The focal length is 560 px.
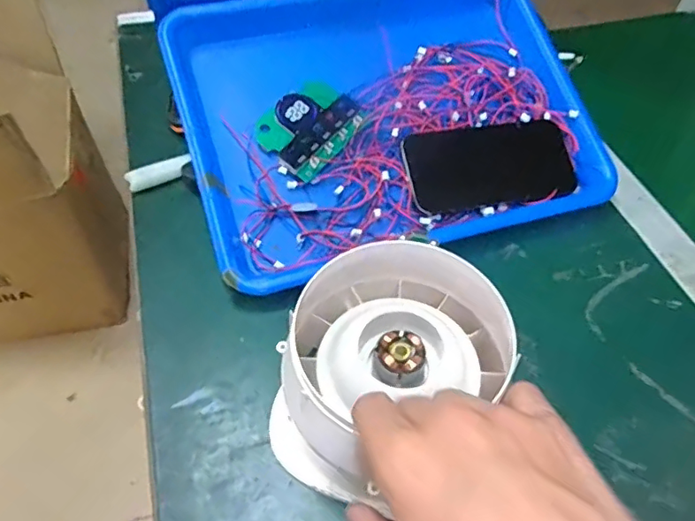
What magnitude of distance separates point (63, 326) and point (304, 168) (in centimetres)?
93.7

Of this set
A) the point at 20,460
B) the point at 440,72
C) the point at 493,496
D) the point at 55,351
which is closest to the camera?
the point at 493,496

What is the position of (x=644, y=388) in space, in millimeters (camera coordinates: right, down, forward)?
(199, 86, 373)

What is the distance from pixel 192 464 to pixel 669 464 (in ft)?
0.95

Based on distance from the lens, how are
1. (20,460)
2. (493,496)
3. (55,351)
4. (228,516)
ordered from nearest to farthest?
(493,496) < (228,516) < (20,460) < (55,351)

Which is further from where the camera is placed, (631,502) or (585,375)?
(585,375)

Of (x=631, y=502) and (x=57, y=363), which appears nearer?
(x=631, y=502)

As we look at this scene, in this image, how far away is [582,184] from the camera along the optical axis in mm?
471

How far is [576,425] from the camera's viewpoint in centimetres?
35.4

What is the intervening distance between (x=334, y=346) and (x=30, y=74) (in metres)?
1.20

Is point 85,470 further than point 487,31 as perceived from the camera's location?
Yes

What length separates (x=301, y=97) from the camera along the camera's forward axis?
458mm

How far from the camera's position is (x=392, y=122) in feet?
1.53

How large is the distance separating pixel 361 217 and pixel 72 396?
3.068ft

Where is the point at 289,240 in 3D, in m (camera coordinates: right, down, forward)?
(-0.045, -0.015, 0.429)

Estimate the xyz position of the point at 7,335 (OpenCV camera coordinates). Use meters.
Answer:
(-0.694, 0.153, 1.136)

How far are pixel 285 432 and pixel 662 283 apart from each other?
0.30 metres

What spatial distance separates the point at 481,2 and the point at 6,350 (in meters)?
1.13

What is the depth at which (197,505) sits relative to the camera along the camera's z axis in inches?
12.51

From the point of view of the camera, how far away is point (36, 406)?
3.608 feet

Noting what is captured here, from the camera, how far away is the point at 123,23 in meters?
0.63

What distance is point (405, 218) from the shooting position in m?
0.44

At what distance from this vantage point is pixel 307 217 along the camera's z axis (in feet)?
1.44
